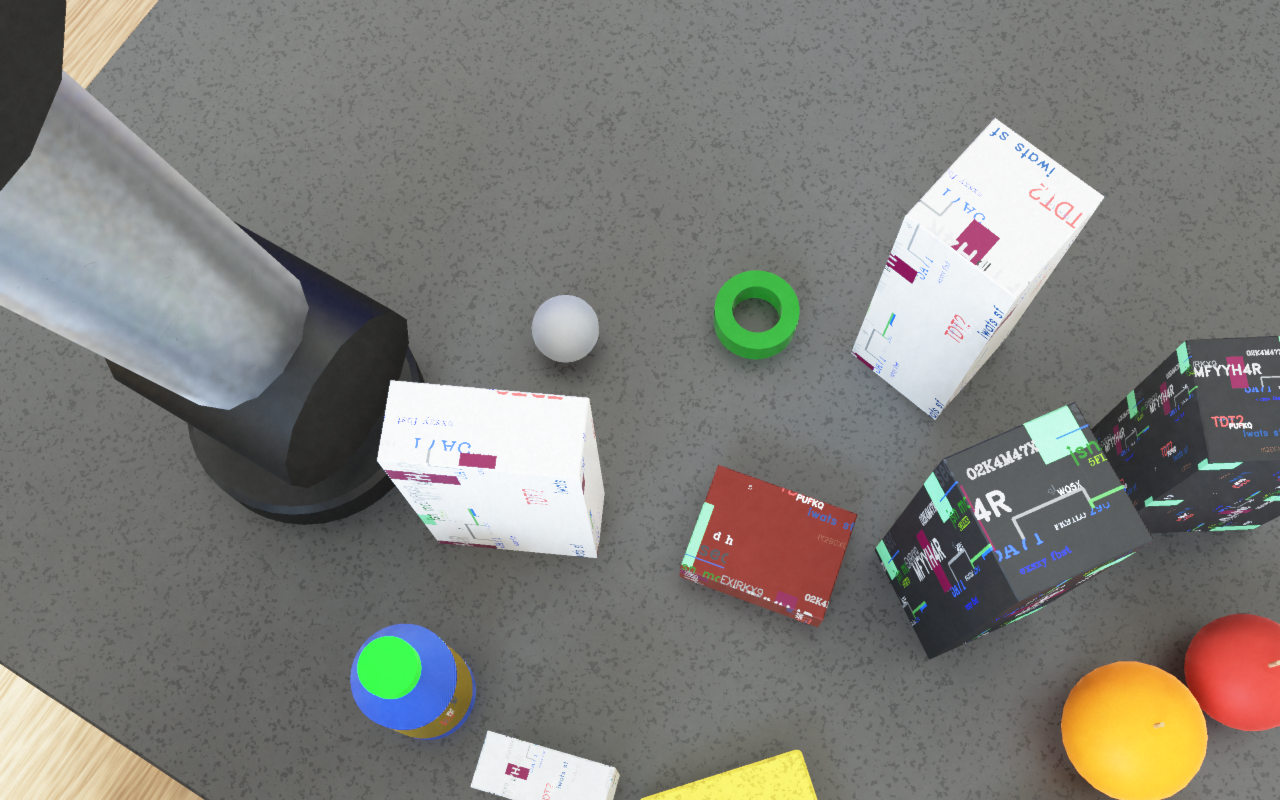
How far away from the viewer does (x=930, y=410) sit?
0.82m

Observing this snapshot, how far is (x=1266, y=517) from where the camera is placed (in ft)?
2.52

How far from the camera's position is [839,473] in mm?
813

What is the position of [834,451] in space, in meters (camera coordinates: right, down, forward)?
(0.123, 0.032, 0.817)

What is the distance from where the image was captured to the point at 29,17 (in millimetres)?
358

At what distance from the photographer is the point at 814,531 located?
77.3cm

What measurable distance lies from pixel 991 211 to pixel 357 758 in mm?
472

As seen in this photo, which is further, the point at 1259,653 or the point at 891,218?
the point at 891,218

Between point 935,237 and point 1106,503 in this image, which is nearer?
point 1106,503

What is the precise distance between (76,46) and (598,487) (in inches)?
63.82

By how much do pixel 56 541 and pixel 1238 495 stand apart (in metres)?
0.70

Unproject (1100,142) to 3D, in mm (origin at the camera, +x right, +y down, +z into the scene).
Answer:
(314, -176, 885)

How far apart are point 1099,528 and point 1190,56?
46.7 centimetres

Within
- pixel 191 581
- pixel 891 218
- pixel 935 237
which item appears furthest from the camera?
pixel 891 218

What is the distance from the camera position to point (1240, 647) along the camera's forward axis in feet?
2.36

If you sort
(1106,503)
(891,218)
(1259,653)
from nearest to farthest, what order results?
(1106,503) < (1259,653) < (891,218)

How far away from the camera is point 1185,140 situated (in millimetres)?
884

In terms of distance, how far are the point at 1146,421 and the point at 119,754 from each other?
1.41 metres

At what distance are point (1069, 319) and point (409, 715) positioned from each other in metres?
0.48

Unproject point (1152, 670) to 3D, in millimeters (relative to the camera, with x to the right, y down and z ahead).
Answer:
(284, 150, 717)

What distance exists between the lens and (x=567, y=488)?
0.64 metres

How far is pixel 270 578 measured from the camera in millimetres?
797

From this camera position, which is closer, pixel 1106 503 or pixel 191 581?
pixel 1106 503
